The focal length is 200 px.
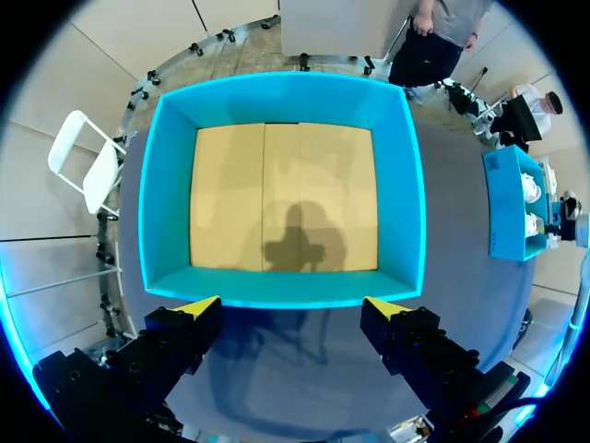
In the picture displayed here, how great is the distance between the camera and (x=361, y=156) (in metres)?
0.337

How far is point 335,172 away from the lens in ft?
1.109

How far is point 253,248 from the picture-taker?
33.8cm

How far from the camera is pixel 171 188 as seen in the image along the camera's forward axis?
0.274 m

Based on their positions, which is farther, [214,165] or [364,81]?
[214,165]

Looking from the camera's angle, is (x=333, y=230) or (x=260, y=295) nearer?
(x=260, y=295)

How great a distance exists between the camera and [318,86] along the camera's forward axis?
225mm

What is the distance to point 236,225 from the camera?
338mm

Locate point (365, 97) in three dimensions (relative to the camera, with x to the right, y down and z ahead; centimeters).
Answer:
(11.1, -19.8, 23.7)

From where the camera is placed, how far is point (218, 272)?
312 mm

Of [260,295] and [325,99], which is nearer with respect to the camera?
[260,295]

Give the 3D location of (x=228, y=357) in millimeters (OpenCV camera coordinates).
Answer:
(-145, 292, 345)

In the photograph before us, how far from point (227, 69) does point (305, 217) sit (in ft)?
5.281

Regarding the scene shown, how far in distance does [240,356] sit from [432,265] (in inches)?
18.41

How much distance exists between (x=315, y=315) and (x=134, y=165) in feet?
1.765

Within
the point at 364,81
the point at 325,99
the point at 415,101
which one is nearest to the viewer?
the point at 364,81

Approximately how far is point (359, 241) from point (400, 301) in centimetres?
16.9

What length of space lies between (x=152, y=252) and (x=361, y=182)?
365 mm

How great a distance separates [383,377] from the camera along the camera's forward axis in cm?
34.5

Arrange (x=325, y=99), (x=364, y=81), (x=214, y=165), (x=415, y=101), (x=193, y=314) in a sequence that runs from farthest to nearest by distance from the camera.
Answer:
(x=415, y=101) > (x=214, y=165) > (x=325, y=99) > (x=364, y=81) > (x=193, y=314)

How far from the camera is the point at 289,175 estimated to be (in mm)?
338

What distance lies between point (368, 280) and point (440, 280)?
9.38 inches

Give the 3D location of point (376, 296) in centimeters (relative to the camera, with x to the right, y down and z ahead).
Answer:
(9.8, 8.3, 20.5)
